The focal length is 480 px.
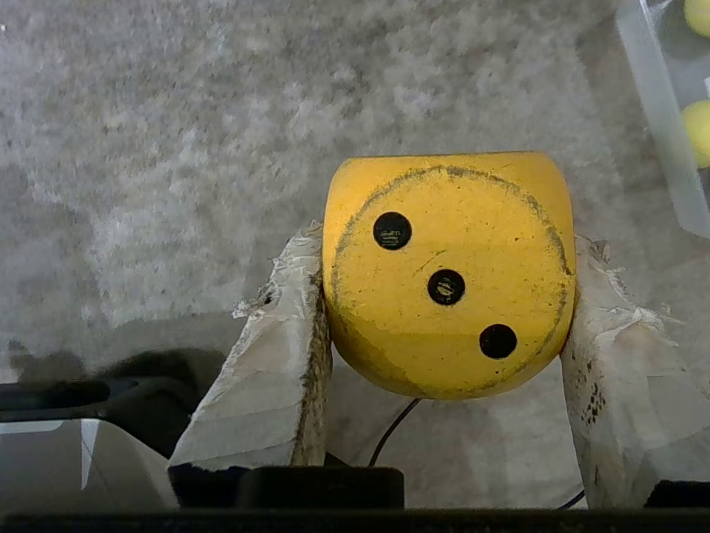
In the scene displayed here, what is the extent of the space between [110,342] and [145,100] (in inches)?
11.19

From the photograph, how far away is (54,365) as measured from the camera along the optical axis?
0.608 m

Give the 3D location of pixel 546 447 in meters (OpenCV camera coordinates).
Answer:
(0.220, 0.208, 0.524)

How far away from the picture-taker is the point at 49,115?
1.868 ft

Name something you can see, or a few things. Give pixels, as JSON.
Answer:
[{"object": "yellow die", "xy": [448, 274]}, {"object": "clear box", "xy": [655, 104]}]

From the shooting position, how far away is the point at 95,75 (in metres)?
0.556

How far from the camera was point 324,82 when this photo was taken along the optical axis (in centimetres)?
51.6

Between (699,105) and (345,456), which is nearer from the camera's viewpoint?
(699,105)

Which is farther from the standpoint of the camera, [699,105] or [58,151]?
[58,151]

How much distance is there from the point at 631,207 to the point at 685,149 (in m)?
0.090

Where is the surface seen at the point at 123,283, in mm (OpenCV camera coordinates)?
(-269, 20, 582)

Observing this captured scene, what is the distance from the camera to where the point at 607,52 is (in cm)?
46.4

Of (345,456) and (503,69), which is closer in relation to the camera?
(503,69)

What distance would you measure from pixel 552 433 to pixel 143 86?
602mm

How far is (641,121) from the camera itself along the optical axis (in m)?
0.467

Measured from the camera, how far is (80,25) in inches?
21.69

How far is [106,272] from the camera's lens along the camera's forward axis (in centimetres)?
58.3

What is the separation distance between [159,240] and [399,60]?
33.6 cm
